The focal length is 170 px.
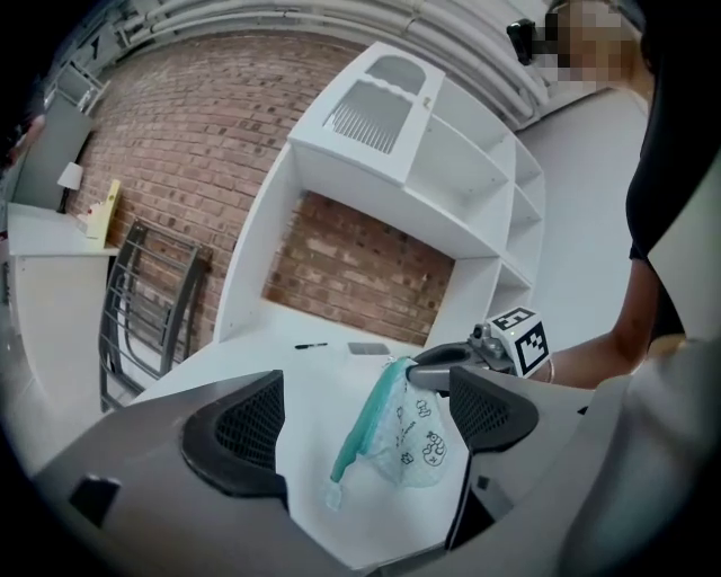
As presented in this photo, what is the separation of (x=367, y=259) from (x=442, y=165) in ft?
1.663

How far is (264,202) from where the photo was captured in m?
0.330

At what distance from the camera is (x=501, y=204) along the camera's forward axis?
50.0 cm

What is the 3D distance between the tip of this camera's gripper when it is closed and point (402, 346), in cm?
62.4

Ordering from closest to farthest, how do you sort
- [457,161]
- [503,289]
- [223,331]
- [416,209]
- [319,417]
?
[319,417]
[223,331]
[416,209]
[457,161]
[503,289]

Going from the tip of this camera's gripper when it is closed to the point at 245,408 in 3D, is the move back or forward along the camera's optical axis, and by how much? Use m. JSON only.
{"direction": "back", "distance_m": 0.067}

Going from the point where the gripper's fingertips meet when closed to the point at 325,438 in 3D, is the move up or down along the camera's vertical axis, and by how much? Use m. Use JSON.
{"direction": "down", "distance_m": 0.192}

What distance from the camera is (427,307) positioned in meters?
0.794

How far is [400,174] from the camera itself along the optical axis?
1.176ft

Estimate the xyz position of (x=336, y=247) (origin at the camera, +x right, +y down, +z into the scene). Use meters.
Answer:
(-0.114, -0.158, 0.662)

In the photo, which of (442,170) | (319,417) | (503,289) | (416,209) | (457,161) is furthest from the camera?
(503,289)

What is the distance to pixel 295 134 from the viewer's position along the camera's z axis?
29.7 cm

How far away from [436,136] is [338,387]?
83.2 centimetres

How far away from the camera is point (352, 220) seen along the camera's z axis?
0.665 meters

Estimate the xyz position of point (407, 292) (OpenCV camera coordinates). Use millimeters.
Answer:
(191, 25, 759)

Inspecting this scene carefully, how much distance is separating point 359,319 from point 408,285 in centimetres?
26.4

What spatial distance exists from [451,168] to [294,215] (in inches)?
26.04

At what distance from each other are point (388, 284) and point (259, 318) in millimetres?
523

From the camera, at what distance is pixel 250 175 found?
0.545 metres

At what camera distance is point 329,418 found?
26.6cm

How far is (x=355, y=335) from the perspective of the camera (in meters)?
0.632

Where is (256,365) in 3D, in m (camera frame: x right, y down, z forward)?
(-0.245, 0.178, 0.326)

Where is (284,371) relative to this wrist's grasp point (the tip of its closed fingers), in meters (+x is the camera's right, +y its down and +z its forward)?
(-0.196, 0.144, 0.243)

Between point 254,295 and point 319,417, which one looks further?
point 254,295

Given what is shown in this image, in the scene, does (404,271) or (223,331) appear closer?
(223,331)

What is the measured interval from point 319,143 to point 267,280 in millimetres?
505

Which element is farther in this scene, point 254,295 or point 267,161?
point 267,161
